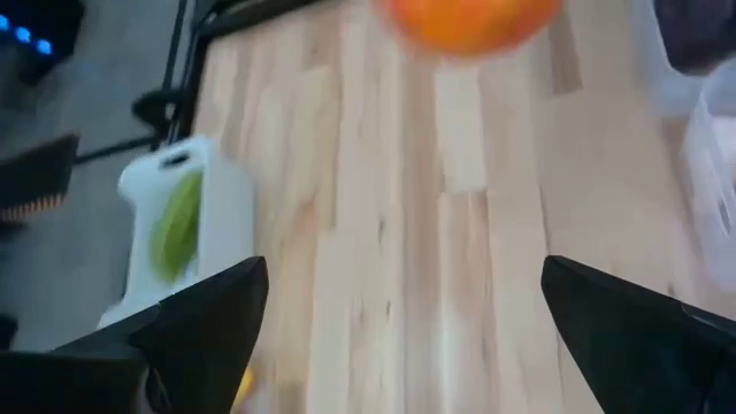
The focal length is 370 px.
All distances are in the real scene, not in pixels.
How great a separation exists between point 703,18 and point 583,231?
160mm

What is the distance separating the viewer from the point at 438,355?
311 mm

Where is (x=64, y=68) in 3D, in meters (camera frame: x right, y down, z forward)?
(-2.325, -1.082, 2.795)

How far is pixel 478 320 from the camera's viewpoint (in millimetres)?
306

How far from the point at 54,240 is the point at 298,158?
8.334 feet

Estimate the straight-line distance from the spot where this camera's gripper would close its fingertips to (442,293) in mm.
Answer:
228

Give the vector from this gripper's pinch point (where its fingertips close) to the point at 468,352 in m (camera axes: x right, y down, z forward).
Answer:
(0.069, 0.096, 0.193)

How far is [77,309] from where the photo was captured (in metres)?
1.930

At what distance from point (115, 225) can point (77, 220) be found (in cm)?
39.0

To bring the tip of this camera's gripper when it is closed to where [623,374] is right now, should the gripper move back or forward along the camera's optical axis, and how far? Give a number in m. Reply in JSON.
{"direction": "back", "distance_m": 0.032}

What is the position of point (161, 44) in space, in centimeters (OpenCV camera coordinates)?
(-131.1, -104.1, 230.3)

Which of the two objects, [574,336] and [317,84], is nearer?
[574,336]

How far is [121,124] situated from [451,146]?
2.513m

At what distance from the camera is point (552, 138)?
0.322 m

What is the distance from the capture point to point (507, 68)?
358mm

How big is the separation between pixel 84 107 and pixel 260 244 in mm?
2869

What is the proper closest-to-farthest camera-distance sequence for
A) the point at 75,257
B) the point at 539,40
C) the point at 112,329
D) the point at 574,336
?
the point at 112,329 → the point at 574,336 → the point at 539,40 → the point at 75,257

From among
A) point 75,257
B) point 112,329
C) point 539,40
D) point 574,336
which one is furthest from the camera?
point 75,257

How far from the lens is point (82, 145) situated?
7.789ft

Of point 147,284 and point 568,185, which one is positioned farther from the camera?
point 147,284

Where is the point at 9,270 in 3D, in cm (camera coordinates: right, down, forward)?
(-227.5, 37.5, 232.1)

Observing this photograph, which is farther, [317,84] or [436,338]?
[317,84]

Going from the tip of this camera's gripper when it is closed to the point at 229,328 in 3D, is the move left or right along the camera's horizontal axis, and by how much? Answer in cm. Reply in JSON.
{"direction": "left", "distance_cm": 4.2}

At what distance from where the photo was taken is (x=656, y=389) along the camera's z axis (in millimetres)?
70

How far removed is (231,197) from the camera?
408 millimetres

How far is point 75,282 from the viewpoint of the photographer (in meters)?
2.007

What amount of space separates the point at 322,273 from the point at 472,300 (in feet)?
0.495
